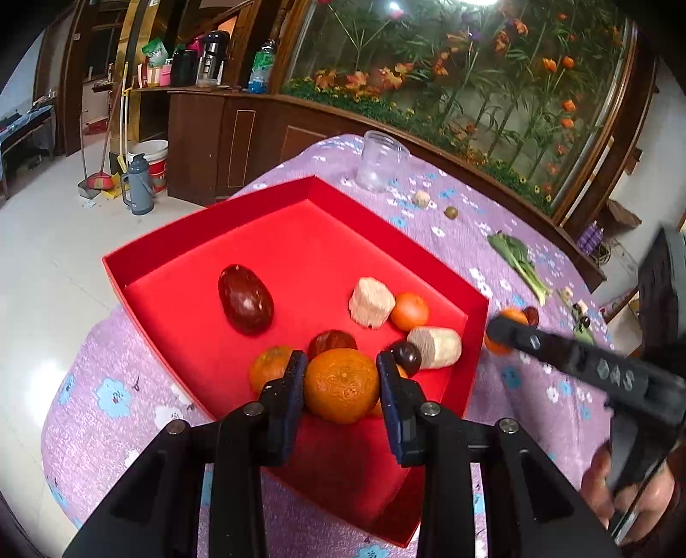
The range from the camera to pixel (142, 412) is 4.1 in.
Ranking pixel (401, 122) and pixel (450, 323) by depth, the farther comes out as pixel (401, 122).
Of pixel (363, 421) and pixel (233, 238), the camera is farther from pixel (233, 238).
The distance between the lens and pixel (514, 189) is 47.0 in.
